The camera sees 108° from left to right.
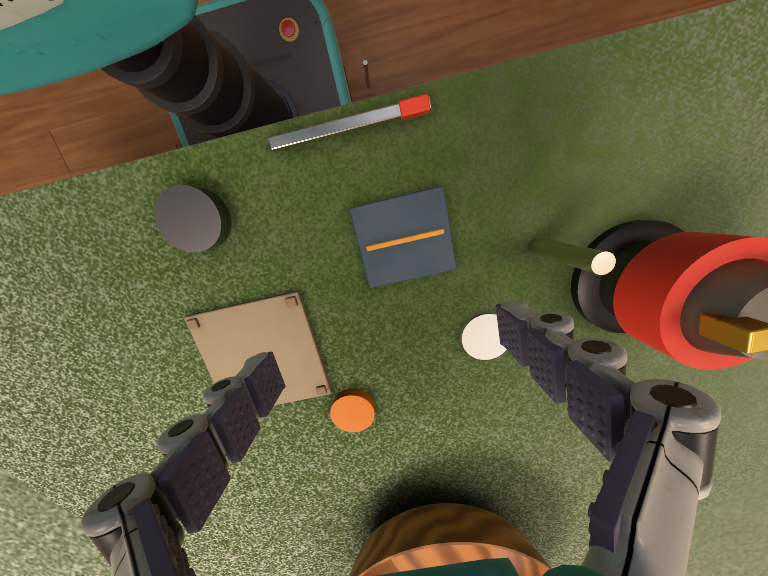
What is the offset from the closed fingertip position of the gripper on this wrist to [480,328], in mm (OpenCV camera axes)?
(113, 17, 184)

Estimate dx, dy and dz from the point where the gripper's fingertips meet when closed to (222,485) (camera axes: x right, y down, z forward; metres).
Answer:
(-0.057, 0.037, -0.050)

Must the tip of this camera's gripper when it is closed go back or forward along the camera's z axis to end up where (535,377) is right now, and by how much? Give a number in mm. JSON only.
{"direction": "back", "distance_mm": 36}

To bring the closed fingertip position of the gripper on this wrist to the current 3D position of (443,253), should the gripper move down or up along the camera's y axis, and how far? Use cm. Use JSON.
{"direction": "up", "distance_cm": 6.8}

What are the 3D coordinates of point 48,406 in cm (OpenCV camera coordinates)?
(-44.3, 15.7, 37.0)

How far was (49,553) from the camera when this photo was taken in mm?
448

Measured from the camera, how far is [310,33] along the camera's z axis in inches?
26.93

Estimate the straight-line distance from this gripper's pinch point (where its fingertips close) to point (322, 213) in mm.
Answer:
201

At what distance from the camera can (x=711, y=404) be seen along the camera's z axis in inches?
2.43

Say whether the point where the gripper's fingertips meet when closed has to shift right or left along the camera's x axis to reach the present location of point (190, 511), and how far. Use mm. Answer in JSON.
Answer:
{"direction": "left", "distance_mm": 58}

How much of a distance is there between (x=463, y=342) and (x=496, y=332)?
40 millimetres

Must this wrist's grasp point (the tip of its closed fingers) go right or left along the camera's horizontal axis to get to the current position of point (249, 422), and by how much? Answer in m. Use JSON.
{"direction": "left", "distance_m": 0.057}

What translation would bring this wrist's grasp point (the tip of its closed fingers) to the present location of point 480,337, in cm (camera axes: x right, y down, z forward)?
(11.4, 2.8, 18.8)

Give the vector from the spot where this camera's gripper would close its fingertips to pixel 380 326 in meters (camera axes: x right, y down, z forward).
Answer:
(-0.005, 0.016, 0.190)

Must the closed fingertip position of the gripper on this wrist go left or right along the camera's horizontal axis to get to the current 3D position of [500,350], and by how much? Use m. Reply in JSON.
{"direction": "right", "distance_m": 0.140}

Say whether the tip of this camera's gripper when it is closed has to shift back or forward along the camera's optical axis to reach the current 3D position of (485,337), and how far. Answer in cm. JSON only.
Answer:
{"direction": "forward", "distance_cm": 18.8}

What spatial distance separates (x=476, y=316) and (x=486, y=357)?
0.06 metres

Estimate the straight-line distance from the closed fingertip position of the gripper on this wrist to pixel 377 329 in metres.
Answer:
0.19

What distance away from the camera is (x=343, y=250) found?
311 millimetres
